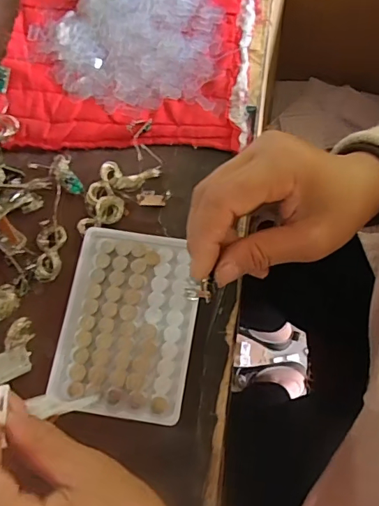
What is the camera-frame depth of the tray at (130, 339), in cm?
33.5
